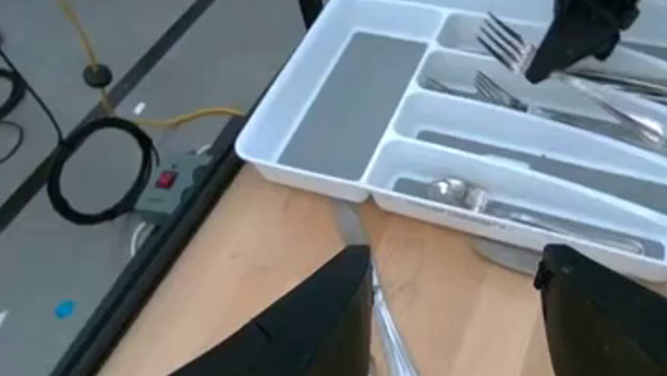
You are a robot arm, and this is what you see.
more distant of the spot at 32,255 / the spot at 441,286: the spot at 32,255
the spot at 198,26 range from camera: 212 centimetres
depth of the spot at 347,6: 65 centimetres
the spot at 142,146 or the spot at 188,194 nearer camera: the spot at 188,194
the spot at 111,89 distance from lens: 200 centimetres
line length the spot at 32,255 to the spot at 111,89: 60 centimetres
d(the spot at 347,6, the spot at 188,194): 27 centimetres
